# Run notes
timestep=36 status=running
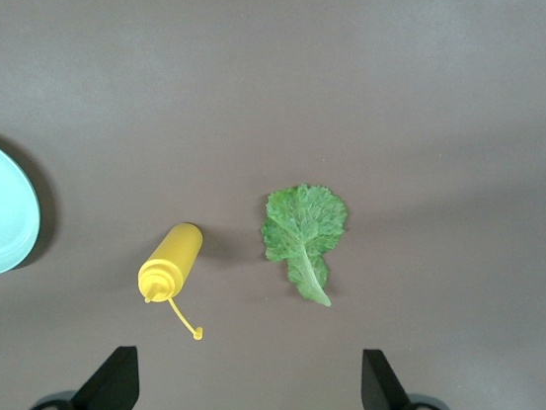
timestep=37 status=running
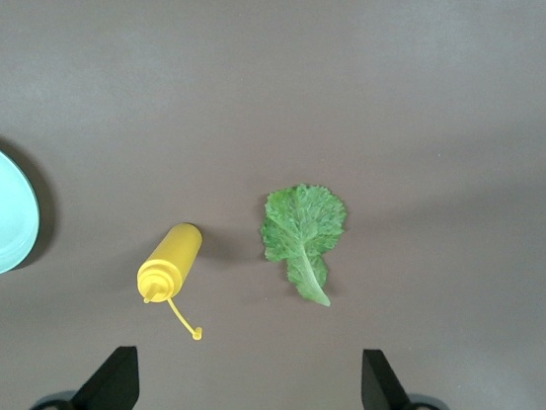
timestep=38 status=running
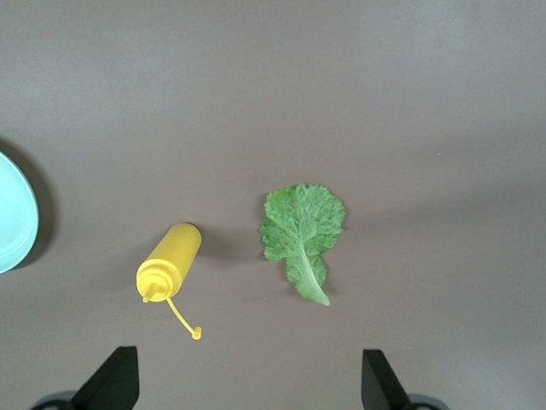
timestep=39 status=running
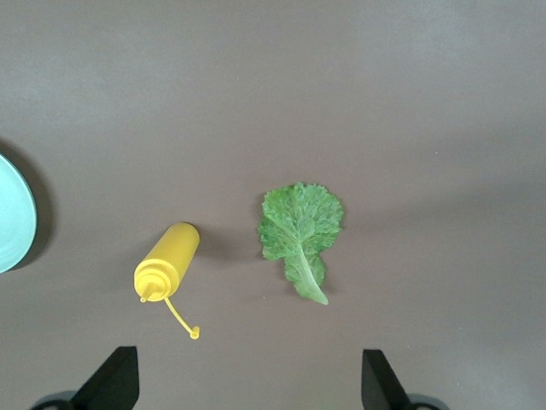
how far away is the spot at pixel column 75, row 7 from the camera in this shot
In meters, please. Approx. 0.459 m
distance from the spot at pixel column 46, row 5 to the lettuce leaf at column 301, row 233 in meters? Approx. 0.412 m
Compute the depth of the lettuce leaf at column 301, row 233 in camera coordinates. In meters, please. Approx. 0.512 m
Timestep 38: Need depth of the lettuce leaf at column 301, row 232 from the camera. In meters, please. Approx. 0.513 m
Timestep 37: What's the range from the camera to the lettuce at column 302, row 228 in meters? Approx. 0.512 m
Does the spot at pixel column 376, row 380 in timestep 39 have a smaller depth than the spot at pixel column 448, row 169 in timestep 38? Yes
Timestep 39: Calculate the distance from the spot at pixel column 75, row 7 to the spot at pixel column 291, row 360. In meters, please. Approx. 0.562 m
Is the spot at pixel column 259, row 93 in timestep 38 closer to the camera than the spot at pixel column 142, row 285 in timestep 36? No
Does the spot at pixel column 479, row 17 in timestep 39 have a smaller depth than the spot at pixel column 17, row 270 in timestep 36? Yes
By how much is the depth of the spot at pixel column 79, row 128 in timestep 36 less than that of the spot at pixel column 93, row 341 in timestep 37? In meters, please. 0.083 m
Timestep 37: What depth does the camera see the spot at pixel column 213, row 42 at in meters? Approx. 0.470 m
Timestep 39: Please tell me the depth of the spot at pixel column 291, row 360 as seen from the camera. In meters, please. Approx. 0.592 m
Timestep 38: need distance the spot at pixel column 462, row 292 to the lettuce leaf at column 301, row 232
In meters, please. Approx. 0.268 m
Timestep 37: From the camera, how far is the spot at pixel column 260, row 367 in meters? Approx. 0.594 m
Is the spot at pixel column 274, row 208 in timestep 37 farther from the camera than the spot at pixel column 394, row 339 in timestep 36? No
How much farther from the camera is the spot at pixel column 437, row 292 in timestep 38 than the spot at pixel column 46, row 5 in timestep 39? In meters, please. 0.102 m
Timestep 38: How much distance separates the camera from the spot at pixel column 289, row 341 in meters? Approx. 0.582 m
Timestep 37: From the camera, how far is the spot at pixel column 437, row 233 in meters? Approx. 0.536 m
